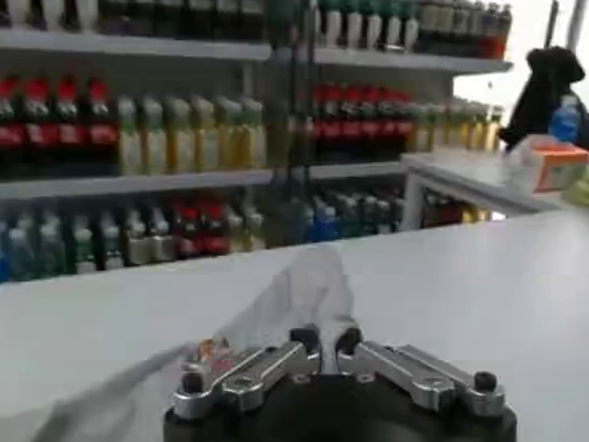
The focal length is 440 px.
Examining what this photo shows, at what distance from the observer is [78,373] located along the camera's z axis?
0.345 m

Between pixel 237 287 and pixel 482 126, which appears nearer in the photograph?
pixel 237 287

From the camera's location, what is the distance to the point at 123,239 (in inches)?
49.93

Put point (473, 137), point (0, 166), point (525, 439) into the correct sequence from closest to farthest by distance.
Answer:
1. point (525, 439)
2. point (0, 166)
3. point (473, 137)

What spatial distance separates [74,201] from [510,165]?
4.216ft

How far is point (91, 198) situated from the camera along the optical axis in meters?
1.382

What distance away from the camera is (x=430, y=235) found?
0.671 metres

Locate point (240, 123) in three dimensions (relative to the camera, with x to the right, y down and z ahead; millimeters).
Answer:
(-159, -285, 1298)

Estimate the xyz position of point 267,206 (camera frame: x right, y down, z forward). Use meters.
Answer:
(-0.088, -0.045, 1.434)

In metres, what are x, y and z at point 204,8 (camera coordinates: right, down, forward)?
(-0.242, -0.570, 1.183)

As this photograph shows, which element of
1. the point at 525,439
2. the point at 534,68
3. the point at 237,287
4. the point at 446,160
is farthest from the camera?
the point at 534,68

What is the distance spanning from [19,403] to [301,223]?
103.3 centimetres

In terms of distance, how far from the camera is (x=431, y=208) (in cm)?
166.4

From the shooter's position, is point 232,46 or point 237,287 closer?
point 237,287

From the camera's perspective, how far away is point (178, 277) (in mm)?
502

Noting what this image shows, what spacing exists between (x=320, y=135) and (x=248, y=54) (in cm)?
33.5

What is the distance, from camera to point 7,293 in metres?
0.451

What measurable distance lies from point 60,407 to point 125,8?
108.9 centimetres

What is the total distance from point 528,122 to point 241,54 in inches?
36.97

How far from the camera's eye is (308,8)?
43.26 inches

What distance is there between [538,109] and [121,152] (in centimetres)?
127.7

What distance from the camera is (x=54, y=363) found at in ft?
1.160

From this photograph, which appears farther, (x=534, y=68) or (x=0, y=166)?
(x=534, y=68)
